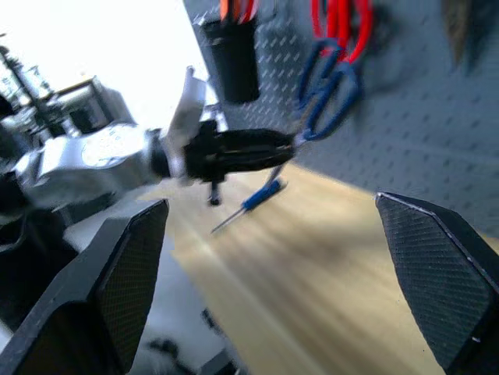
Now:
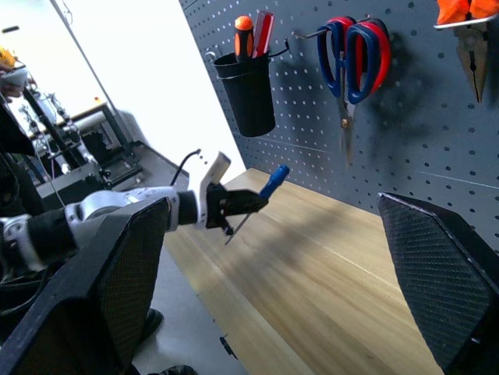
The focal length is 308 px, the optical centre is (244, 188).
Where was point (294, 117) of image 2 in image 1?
[278, 91]
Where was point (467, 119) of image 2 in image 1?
[445, 87]
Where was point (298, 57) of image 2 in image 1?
[284, 25]
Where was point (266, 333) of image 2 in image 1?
[243, 298]
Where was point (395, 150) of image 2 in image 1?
[376, 121]
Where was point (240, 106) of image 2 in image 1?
[225, 74]
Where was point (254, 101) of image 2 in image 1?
[239, 70]
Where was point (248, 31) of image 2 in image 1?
out of view
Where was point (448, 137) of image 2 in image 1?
[427, 105]
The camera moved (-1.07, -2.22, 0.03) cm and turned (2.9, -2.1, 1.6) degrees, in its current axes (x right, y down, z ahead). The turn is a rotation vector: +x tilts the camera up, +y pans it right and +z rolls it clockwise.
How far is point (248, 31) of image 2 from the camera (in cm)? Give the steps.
Match in image 1: out of view, so can't triangulate
Estimated depth: about 38.9 cm
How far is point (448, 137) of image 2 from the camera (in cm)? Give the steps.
Match in image 1: (427, 105)
Lens distortion: small
With the camera's turn undone = (427, 105) rotated by (-2.9, 2.1, -1.6) degrees = (438, 115)
Disparity in y = 115 - 137 = -22 px
Pixels from centre = 115 - 188 = -73 px
Depth = (focal length * move down - pixels from centre * move ahead) / disparity = (308 * (-2.22) - (-73) * 0.03) / (-22) = (-683.76 - (-2.19)) / (-22) = -681.57 / (-22) = 31.0 cm
